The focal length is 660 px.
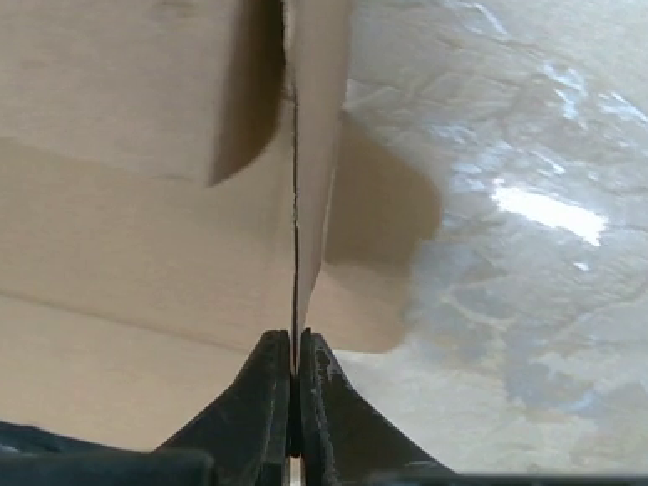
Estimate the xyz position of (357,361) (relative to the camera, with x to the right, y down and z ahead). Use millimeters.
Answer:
(11, 40, 224)

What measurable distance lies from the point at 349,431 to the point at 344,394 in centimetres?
1.6

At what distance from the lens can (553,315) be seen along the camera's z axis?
209 millimetres

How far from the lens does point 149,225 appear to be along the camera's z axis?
211 mm

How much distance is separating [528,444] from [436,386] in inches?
1.58

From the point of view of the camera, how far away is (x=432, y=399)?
227 mm

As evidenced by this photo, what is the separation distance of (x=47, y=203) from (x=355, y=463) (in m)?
0.170

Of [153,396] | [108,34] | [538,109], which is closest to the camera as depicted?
[108,34]

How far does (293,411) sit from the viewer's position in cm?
9.6

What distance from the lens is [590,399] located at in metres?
0.220

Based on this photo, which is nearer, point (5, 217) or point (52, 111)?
point (52, 111)

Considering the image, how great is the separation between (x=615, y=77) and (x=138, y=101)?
0.446 feet

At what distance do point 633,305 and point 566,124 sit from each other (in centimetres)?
6.2

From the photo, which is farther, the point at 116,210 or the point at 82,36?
the point at 116,210

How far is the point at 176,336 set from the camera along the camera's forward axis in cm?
22.7

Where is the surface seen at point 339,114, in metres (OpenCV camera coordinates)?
(0.004, -0.036, 0.186)

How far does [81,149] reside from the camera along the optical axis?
99 millimetres

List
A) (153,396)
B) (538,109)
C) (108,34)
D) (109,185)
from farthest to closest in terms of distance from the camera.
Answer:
1. (153,396)
2. (109,185)
3. (538,109)
4. (108,34)

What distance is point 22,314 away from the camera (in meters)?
0.231

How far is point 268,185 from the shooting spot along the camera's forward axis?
20.1 cm

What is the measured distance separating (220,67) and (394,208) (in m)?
0.113

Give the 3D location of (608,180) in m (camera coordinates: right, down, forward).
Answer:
(0.081, -0.018, 0.190)

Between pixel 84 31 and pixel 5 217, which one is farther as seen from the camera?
pixel 5 217
